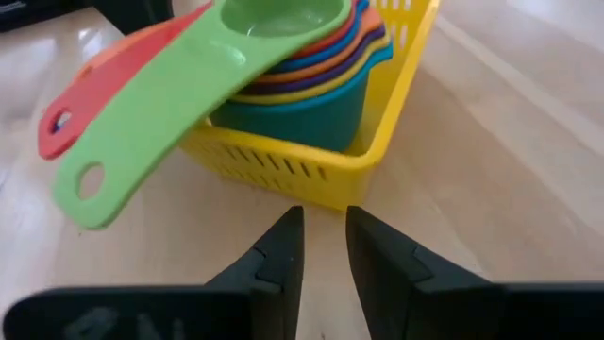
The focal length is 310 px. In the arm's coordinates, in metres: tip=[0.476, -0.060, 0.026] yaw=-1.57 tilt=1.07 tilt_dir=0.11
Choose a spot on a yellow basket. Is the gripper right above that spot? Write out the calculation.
Yellow basket: pixel (317, 175)
Going straight down, the gripper lands at: (339, 257)
Offset right in the picture ≈ -0.003 m
Offset up in the picture ≈ 0.015 m
Picture right, in the arm's axes = (cos(yaw), sin(yaw)) = (cos(-1.57), sin(-1.57)) = (0.001, -1.000)
Picture up, in the arm's axes = (-sin(yaw), cos(yaw)) = (1.000, 0.001)
Move = offset right × picture right + offset up × picture up = -0.003 × (0.001, -1.000) + 0.015 × (1.000, 0.001) = (0.015, 0.003) m
Goal = tip + move = (0.476, -0.060) + (0.015, 0.003) = (0.491, -0.057) m
Length of the move = √(0.015² + 0.003²) = 0.015 m
Lined up (within 0.02 m)? 0.015 < 0.02, so yes
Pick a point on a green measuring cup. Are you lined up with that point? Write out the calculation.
Green measuring cup: pixel (147, 131)
Going straight down, the gripper lands at: (339, 257)
Offset right in the picture ≈ -0.048 m
Offset up in the picture ≈ 0.010 m
Picture right, in the arm's axes = (cos(yaw), sin(yaw)) = (cos(-1.57), sin(-1.57)) = (0.001, -1.000)
Picture up, in the arm's axes = (-sin(yaw), cos(yaw)) = (1.000, 0.001)
Move = offset right × picture right + offset up × picture up = -0.048 × (0.001, -1.000) + 0.010 × (1.000, 0.001) = (0.010, 0.048) m
Goal = tip + move = (0.476, -0.060) + (0.010, 0.048) = (0.486, -0.012) m
Length of the move = √(0.010² + 0.048²) = 0.049 m
Lined up (within 0.02 m)? 0.049 ≥ 0.02, so no
